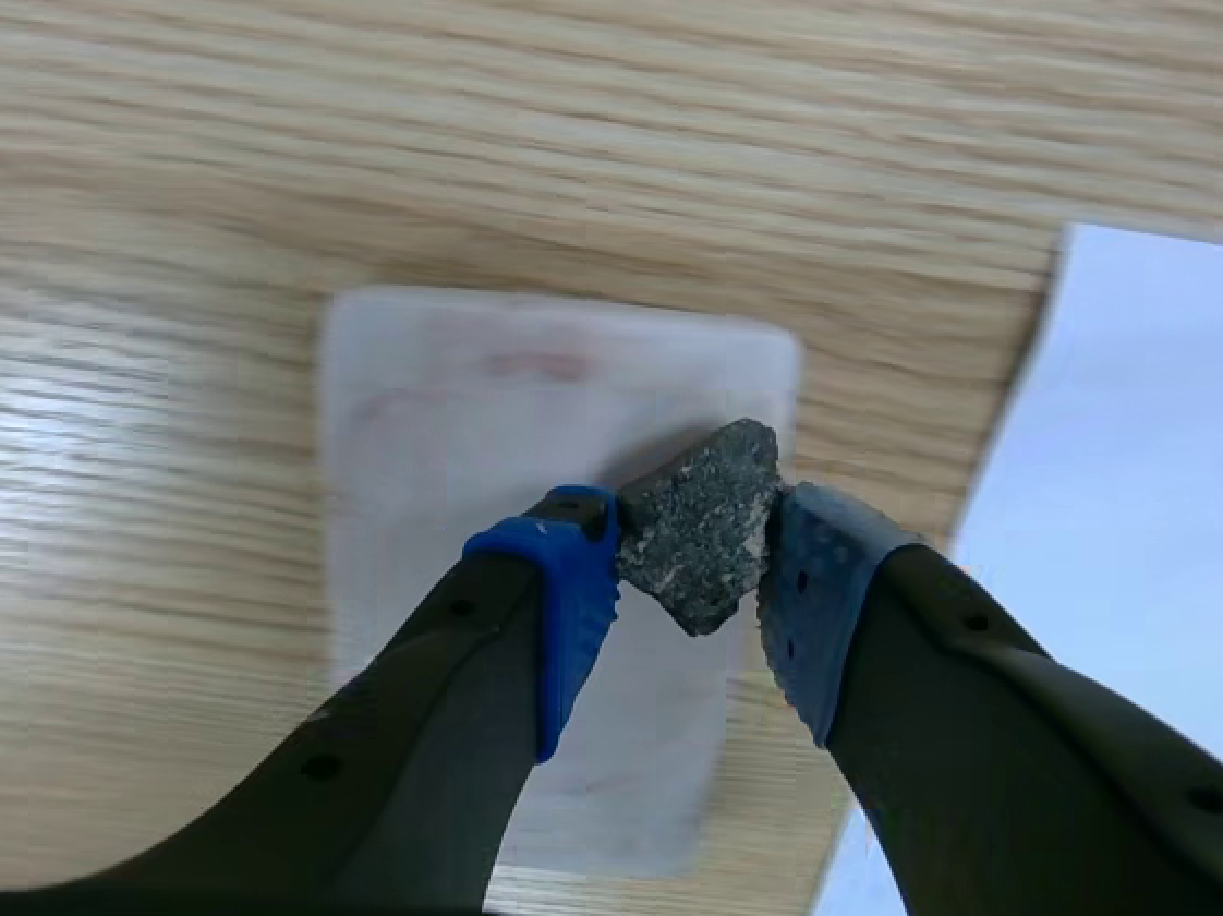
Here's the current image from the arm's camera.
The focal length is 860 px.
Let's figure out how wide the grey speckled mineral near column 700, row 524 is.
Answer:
Something like 2.2cm.
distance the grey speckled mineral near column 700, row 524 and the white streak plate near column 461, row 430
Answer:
~3.8cm
